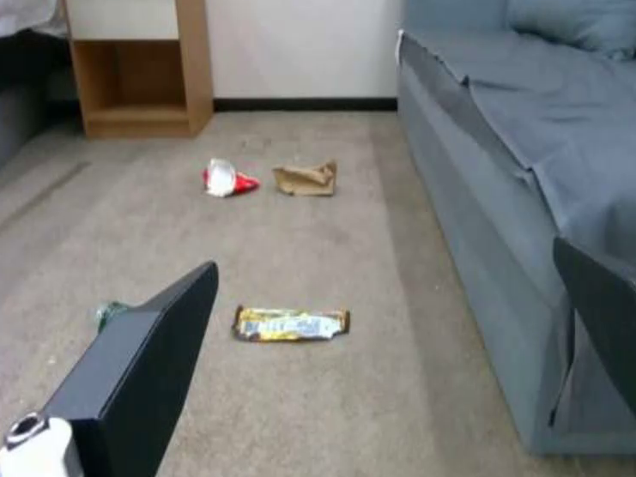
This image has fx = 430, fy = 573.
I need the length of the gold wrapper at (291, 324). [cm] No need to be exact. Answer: 21 centimetres, roughly.
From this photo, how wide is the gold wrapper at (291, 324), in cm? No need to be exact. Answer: Approximately 6 centimetres.
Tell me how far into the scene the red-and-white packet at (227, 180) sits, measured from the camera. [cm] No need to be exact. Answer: 119 centimetres or so.
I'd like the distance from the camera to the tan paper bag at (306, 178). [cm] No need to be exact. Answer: Maybe 120 centimetres.
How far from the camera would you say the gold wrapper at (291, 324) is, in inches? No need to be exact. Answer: It's 30 inches away.
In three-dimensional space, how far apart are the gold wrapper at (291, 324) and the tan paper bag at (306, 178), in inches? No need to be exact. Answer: roughly 19 inches
